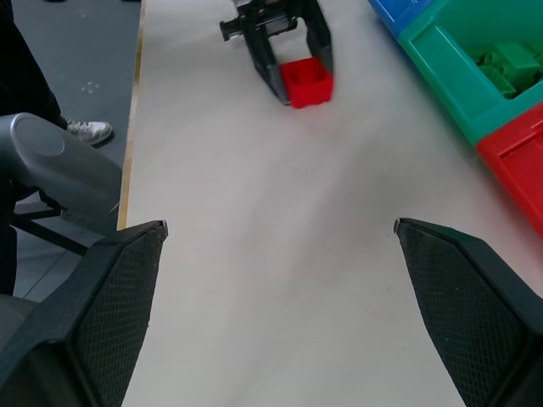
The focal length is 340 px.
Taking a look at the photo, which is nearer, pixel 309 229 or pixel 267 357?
pixel 267 357

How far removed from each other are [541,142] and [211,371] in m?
0.214

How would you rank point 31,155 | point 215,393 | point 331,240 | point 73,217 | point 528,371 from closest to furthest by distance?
point 528,371, point 215,393, point 331,240, point 31,155, point 73,217

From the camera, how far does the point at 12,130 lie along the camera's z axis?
0.357 m

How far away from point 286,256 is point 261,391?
0.071m

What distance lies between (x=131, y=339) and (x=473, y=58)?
30.5cm

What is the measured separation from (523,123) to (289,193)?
14.0 centimetres

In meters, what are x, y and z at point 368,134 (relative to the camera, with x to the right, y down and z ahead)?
(0.077, -0.051, 0.250)

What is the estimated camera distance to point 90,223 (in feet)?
1.580

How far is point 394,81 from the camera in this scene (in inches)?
11.19

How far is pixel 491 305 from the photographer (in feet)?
0.206

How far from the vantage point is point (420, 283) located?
0.291 feet

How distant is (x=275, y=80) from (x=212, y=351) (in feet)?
0.638

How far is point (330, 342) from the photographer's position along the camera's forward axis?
0.168 meters

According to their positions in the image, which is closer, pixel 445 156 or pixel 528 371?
pixel 528 371

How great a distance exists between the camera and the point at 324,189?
0.223 metres

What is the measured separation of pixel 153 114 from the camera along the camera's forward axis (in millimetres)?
264

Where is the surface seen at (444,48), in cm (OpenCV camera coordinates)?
(12.7, -11.0, 23.7)

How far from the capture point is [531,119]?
0.608 feet

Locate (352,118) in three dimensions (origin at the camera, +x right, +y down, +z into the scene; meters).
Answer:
(0.067, -0.066, 0.260)

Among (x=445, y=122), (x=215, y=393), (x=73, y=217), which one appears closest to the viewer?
(x=215, y=393)

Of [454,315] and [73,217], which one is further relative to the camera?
[73,217]
